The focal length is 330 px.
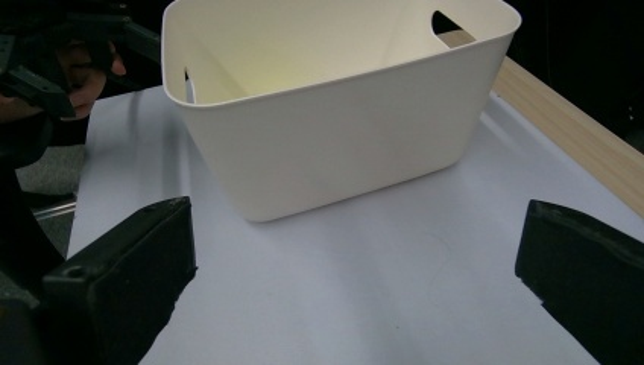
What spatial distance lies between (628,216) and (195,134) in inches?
14.64

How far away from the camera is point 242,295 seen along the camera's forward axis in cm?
27.2

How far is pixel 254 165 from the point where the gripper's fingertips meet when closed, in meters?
0.148

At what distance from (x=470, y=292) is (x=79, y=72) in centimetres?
42.5

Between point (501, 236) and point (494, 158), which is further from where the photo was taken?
point (494, 158)

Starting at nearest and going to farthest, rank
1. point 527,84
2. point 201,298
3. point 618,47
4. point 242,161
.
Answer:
point 242,161
point 201,298
point 527,84
point 618,47

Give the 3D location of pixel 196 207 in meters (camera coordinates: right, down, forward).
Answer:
(-0.127, 0.026, 0.335)

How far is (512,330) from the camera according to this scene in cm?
24.1

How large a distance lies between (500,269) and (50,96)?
36.3 cm

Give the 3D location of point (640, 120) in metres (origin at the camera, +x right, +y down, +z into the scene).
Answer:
(1.053, -0.203, 1.086)

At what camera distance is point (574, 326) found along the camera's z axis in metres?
0.071

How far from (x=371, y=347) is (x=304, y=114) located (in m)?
0.173

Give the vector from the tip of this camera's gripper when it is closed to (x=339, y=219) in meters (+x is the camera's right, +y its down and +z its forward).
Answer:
(0.008, 0.029, 0.200)

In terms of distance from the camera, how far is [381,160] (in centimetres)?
28.7

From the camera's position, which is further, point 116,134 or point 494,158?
point 116,134

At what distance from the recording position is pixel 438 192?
325mm

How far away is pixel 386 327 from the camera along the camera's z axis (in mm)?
248

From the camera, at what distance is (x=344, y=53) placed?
39.9 centimetres

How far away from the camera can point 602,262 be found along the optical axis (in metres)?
0.064

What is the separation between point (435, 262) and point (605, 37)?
121.0 centimetres

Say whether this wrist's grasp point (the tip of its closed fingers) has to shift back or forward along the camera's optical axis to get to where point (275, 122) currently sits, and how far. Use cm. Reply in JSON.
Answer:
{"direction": "forward", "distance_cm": 10.6}

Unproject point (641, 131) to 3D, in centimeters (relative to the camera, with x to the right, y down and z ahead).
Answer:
(106.1, -16.8, 108.9)

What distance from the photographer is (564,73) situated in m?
1.156

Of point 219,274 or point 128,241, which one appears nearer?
point 128,241

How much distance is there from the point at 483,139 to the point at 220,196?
0.960 feet

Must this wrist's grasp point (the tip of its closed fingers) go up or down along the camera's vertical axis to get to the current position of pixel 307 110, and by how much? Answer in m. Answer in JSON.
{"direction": "up", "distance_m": 0.054}

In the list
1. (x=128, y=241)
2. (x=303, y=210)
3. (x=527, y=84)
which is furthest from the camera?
(x=527, y=84)
